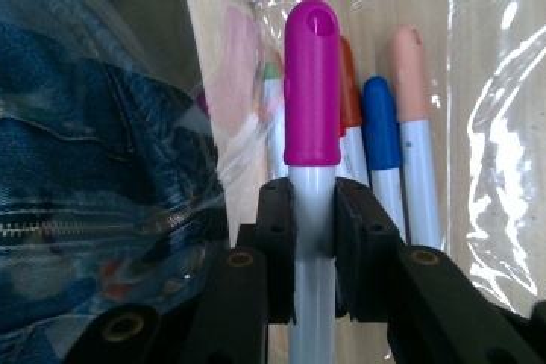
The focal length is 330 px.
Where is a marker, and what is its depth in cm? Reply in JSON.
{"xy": [405, 46], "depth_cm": 15.9}
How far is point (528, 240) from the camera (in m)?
0.18
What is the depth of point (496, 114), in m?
0.17
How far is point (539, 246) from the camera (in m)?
0.18
